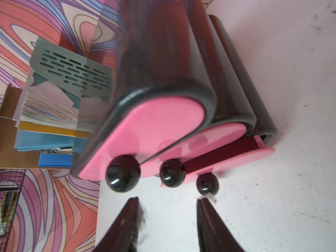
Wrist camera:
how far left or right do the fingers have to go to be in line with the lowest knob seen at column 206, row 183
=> Right 4.5 cm.
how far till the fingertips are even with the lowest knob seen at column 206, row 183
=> 6.7 cm.
